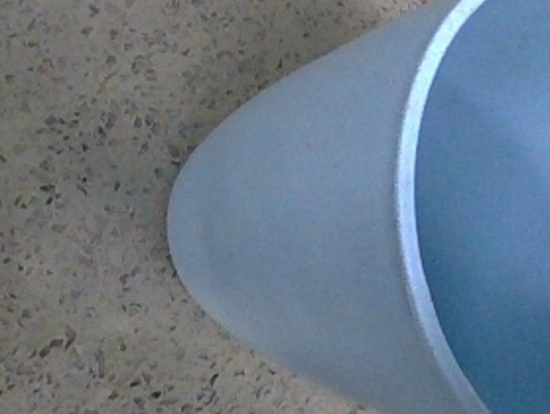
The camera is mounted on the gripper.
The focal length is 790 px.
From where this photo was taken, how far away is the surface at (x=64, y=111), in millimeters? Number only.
181
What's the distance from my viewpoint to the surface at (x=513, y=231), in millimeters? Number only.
173
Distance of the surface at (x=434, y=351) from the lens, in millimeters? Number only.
98
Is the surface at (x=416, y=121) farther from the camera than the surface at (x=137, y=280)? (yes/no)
No.
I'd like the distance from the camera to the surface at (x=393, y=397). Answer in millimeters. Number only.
118
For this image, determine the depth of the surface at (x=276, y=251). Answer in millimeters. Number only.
130
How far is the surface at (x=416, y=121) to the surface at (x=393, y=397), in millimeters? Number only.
42
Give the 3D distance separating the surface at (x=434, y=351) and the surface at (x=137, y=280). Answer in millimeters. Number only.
104
